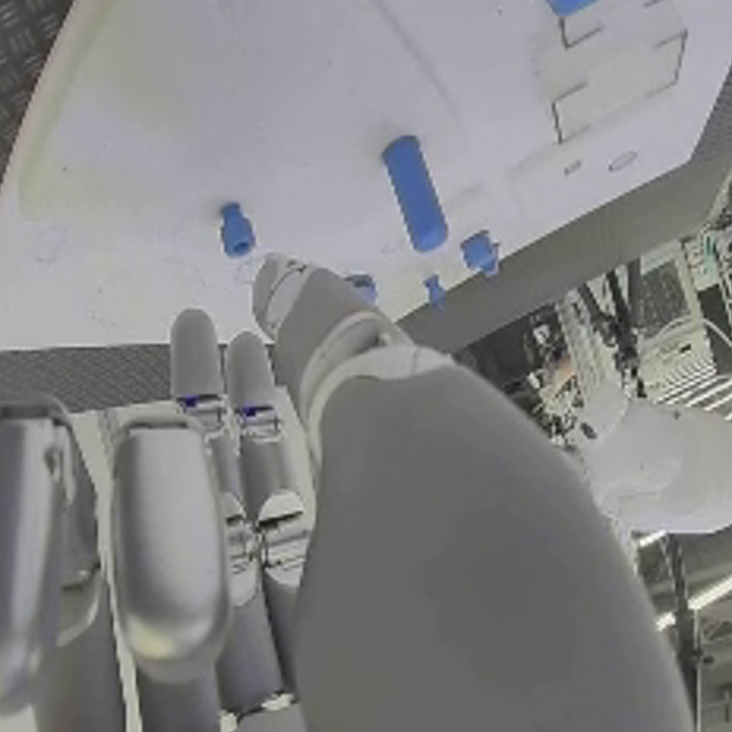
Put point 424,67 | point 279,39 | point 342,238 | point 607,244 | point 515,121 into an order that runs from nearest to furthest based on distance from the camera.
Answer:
point 279,39
point 424,67
point 515,121
point 342,238
point 607,244

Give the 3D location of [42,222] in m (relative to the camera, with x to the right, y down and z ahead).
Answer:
(-0.121, -0.048, 0.132)

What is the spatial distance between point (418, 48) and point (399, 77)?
0.041 feet

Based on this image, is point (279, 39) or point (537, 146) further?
point (537, 146)

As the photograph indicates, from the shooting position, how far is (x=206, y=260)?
0.216m

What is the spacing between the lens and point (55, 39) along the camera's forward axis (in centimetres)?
8.4

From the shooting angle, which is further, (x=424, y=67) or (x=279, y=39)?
(x=424, y=67)

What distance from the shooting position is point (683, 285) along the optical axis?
2.056 metres

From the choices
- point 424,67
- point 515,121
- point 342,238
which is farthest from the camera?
point 342,238

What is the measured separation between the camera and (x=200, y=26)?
10.2cm

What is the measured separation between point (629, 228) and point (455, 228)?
11.88 inches

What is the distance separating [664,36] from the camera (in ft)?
0.446

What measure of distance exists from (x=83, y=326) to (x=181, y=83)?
15.6 cm

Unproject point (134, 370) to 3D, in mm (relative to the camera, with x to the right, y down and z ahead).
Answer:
(-188, -1, 317)

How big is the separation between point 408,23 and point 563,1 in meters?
0.051

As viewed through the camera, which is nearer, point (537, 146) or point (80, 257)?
point (80, 257)

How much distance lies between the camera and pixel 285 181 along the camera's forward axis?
0.185 metres

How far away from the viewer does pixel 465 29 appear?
13.9 cm

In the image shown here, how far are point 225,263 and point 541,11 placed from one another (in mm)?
182

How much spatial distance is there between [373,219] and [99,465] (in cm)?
85.6

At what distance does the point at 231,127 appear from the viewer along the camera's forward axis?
14.1 cm

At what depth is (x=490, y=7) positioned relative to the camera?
0.431 ft

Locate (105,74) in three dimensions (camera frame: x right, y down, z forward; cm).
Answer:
(-7.2, -6.8, 9.8)
